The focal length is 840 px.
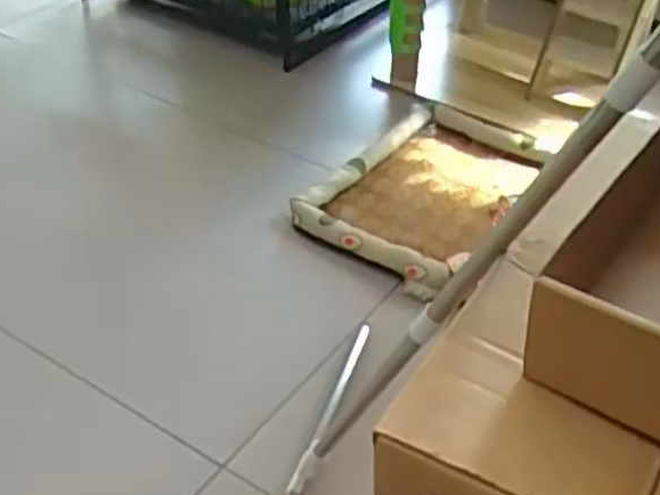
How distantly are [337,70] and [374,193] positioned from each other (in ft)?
1.69

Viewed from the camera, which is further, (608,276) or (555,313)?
(608,276)

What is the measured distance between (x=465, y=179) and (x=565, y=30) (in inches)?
14.03

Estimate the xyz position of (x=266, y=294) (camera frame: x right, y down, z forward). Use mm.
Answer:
(-106, 79, 1400)

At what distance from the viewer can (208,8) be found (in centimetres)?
183.6

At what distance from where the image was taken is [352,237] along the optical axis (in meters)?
1.30

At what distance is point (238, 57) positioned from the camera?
1870 mm

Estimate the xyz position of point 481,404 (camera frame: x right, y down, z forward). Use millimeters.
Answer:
(95, 99, 524)

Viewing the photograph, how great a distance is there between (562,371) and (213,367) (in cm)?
95.1

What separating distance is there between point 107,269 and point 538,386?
46.11 inches

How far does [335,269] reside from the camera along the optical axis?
4.379 ft

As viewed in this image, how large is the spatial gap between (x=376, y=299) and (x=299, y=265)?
16.2 centimetres

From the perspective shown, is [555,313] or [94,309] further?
[94,309]

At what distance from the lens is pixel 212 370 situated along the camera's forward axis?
1.40 meters

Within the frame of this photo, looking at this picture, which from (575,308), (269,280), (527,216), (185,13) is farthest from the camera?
(185,13)

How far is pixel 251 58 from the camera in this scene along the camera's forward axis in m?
1.81

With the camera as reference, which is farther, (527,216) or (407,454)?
(527,216)

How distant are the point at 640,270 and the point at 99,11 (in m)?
1.71

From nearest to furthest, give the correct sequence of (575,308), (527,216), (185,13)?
(575,308) → (527,216) → (185,13)

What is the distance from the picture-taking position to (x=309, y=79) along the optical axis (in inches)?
72.44

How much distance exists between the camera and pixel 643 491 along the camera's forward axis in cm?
46.3

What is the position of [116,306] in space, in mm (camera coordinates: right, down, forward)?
(-364, 100, 1458)

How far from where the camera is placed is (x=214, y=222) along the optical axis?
1.47 metres
